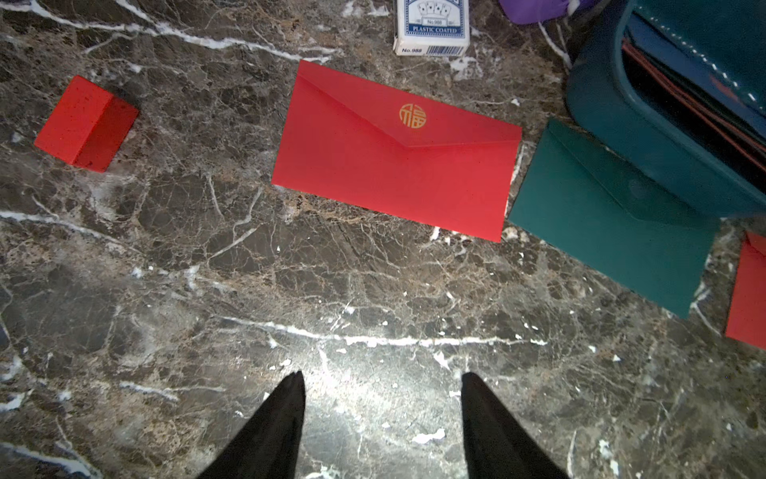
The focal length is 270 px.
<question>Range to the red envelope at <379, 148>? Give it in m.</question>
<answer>0.251 m.</answer>
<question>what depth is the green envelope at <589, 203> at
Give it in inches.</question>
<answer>10.7 in.</answer>
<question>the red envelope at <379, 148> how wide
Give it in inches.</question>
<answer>4.3 in.</answer>
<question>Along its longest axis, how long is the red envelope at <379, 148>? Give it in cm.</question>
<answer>21.9 cm.</answer>
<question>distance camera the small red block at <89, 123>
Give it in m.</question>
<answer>0.199 m.</answer>
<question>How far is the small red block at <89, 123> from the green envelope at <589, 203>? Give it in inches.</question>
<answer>17.3 in.</answer>
